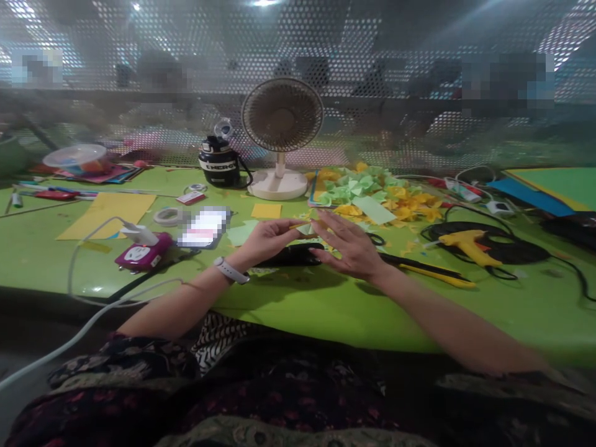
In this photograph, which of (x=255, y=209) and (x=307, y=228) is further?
(x=255, y=209)

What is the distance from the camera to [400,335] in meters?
0.29

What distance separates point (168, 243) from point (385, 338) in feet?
1.45

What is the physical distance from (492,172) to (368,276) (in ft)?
2.37

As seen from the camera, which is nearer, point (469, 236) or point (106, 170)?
point (469, 236)

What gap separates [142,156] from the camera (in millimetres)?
676

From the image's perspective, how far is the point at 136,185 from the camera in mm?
560

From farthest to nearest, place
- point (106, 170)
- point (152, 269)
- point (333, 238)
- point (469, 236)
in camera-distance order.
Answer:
1. point (106, 170)
2. point (469, 236)
3. point (152, 269)
4. point (333, 238)

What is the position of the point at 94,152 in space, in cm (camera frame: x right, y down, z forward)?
(-64.3, -30.1, 54.0)

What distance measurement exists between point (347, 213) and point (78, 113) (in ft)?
5.22

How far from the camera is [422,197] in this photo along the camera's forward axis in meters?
0.60

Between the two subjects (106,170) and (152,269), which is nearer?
(152,269)

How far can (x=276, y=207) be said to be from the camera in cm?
53.1

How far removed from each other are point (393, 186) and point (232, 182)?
18.16 inches

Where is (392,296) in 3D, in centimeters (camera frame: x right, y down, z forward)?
(13.4, 13.8, 29.4)

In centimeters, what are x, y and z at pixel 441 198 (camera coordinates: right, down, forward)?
(41.5, -9.8, 62.5)

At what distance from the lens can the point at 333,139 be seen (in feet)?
3.44

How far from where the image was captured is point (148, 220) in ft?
1.44

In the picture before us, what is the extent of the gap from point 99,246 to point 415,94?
245.8 cm

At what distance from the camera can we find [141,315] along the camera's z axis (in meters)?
0.23

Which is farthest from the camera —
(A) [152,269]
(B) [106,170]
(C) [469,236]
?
(B) [106,170]

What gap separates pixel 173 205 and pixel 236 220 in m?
0.19

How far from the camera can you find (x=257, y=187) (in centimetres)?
55.4
